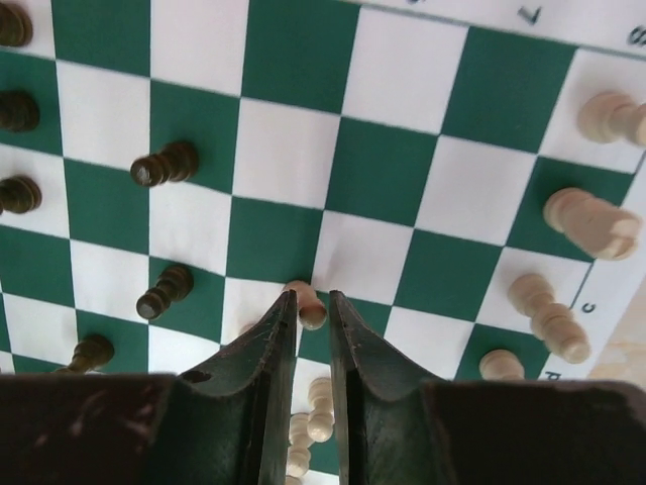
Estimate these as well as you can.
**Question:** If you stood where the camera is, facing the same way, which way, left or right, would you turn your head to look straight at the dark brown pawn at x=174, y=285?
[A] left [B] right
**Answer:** A

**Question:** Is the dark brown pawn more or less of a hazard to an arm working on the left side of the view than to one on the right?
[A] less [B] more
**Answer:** B

